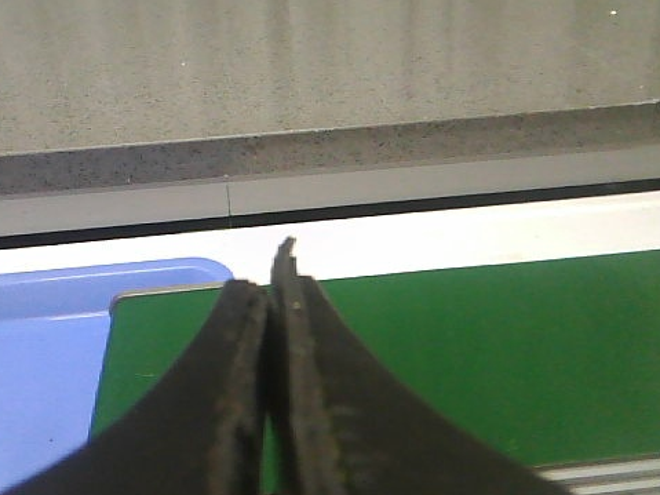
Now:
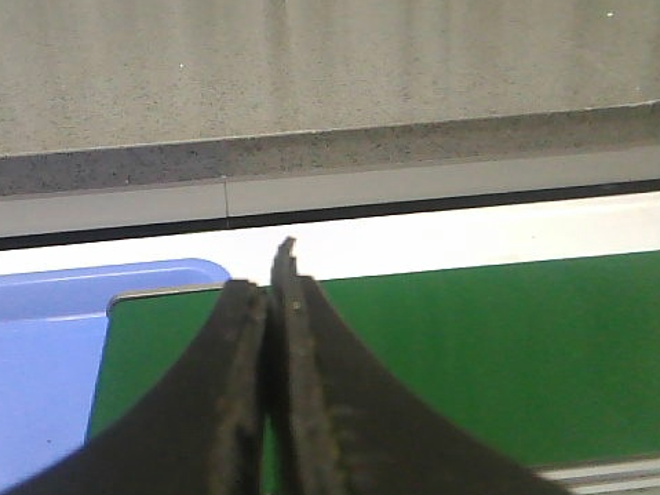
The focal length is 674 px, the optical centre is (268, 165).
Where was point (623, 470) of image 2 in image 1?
[627, 471]
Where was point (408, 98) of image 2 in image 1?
[411, 97]
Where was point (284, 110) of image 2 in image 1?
[286, 109]
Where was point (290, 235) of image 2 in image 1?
[290, 234]
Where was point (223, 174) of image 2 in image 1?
[225, 173]
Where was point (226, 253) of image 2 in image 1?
[229, 252]
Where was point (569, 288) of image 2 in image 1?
[573, 288]
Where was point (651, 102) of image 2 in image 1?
[655, 101]
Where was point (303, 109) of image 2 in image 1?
[305, 108]
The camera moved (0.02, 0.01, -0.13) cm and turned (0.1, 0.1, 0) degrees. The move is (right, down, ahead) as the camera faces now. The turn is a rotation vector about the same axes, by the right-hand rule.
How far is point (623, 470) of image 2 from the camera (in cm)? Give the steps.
In image 1: (627, 471)
Lens distortion: small
With the camera's turn undone = (627, 471) rotated by (-0.1, -0.1, 0) degrees = (626, 472)
Parallax in x = 626 - 623 = 3 px, too small to triangulate
Estimated depth ~ 31.4 cm
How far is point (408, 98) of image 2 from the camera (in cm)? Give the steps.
In image 1: (411, 97)
Lens distortion: small
With the camera's turn undone = (411, 97) rotated by (-0.1, -0.1, 0) degrees = (410, 98)
Parallax in x = 410 - 408 = 2 px, too small to triangulate
Estimated depth ~ 63.2 cm
